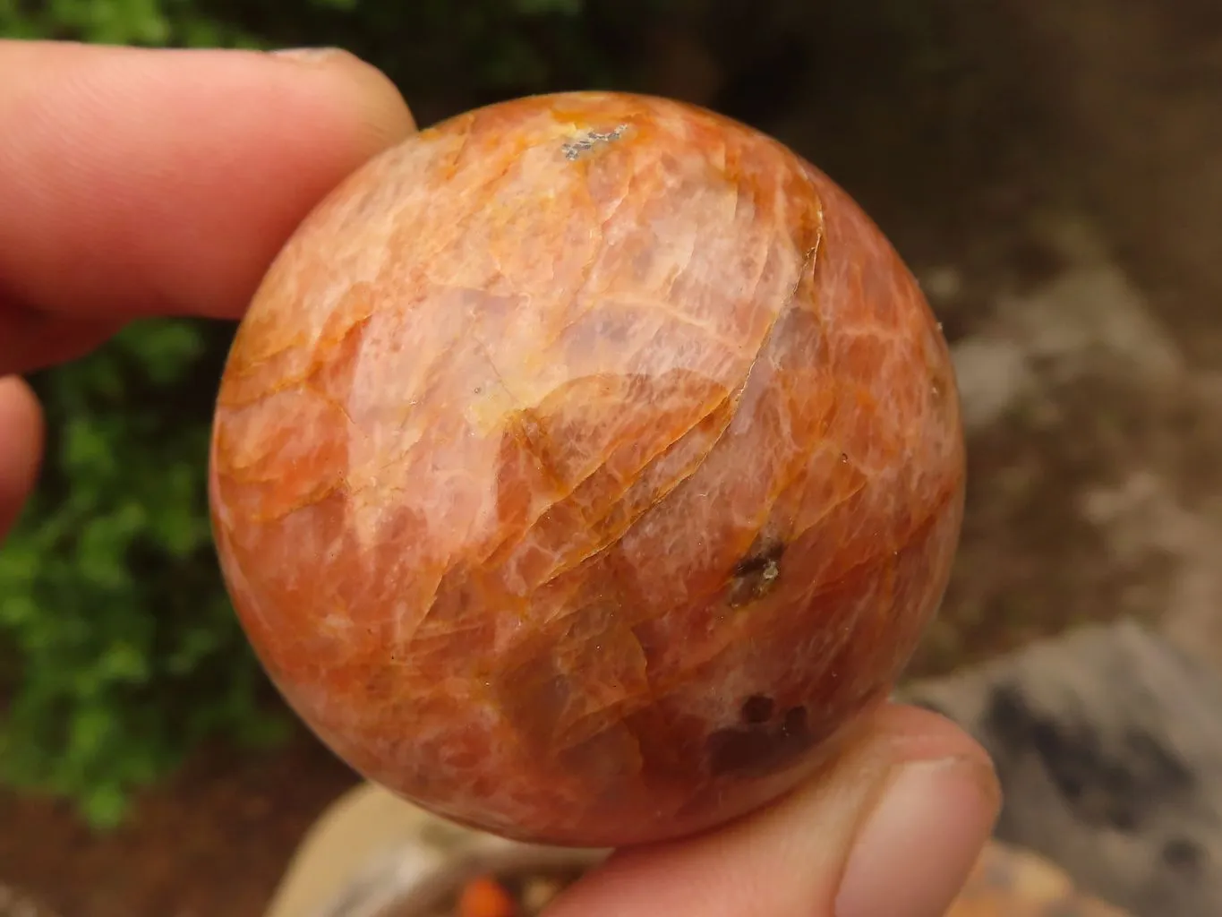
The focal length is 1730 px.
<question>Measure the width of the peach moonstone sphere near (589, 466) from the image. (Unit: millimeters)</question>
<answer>About 45mm.</answer>
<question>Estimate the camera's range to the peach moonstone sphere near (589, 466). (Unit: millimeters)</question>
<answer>About 99mm.</answer>
